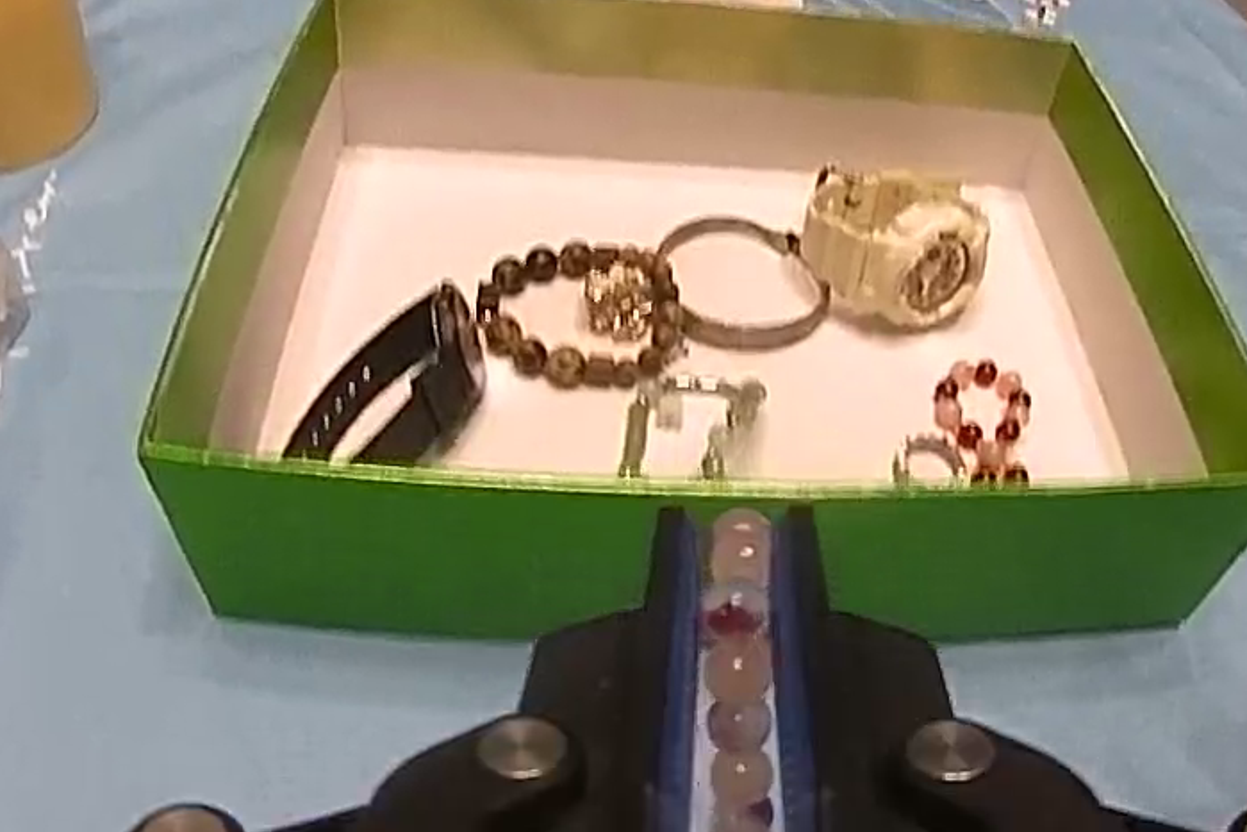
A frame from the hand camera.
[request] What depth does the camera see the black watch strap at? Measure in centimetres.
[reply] about 30.7 cm
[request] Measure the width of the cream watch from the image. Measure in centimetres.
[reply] about 6.3 cm
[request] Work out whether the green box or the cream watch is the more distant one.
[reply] the cream watch
